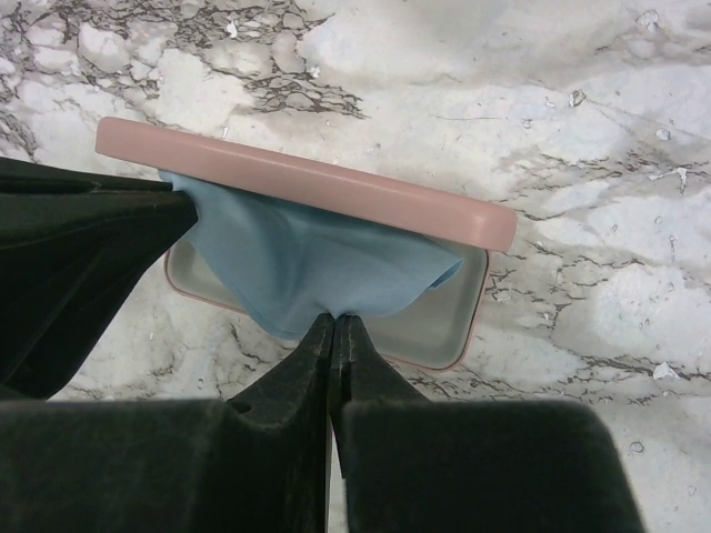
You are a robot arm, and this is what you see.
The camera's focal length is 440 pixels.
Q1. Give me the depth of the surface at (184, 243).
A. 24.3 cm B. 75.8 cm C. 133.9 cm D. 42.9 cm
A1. A

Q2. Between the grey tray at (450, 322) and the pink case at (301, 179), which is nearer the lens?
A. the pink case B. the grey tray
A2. A

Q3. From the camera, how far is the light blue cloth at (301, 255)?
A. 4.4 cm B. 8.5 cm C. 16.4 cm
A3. C

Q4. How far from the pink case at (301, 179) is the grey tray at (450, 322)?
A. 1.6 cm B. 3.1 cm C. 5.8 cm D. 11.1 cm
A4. D

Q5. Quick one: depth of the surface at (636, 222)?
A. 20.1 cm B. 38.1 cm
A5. A

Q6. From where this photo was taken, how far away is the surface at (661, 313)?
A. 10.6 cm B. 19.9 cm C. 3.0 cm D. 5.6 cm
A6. B

